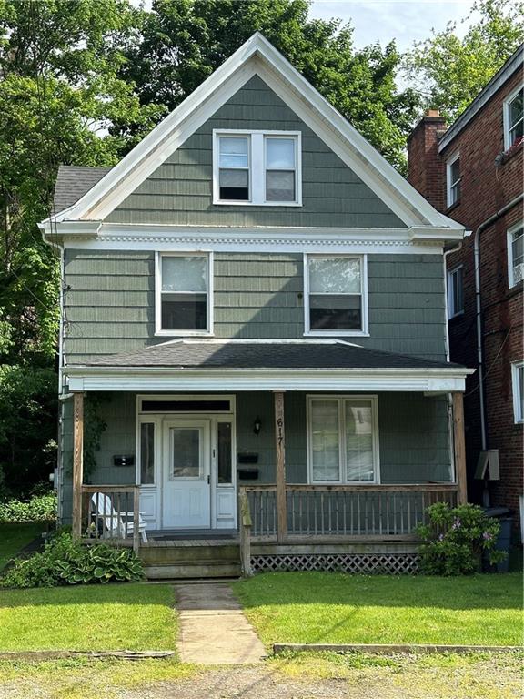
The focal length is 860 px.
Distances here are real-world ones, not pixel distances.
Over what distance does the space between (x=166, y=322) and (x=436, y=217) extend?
5.37m

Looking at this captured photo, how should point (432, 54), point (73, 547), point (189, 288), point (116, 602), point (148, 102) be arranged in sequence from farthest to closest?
1. point (432, 54)
2. point (148, 102)
3. point (189, 288)
4. point (73, 547)
5. point (116, 602)

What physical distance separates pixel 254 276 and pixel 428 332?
3417 millimetres

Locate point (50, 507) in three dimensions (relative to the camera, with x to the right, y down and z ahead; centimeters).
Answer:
(-573, 428, 2323)

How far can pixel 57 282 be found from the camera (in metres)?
22.4

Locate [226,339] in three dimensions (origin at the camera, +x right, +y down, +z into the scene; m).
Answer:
(-0.63, -0.17, 15.55)

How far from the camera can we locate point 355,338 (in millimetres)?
15836

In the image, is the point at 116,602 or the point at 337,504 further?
the point at 337,504

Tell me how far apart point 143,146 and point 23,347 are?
37.1 ft

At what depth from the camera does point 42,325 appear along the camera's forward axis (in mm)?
22078

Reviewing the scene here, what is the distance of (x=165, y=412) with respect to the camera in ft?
50.2

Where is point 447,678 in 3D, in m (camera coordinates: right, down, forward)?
(1.54, 2.74, 7.14)

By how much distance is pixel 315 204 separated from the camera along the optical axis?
16.0m

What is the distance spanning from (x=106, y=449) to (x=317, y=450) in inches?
148

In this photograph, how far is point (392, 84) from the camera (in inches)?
1291

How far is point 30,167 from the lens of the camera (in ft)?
79.2

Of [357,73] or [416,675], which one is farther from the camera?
[357,73]

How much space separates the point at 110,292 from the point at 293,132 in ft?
15.0

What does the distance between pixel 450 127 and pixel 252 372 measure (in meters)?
9.77

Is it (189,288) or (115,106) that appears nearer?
(189,288)

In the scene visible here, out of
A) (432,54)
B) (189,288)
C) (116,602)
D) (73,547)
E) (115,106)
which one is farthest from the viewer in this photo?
(432,54)

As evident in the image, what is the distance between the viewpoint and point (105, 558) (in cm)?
1238

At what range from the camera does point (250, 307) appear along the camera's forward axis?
51.4ft
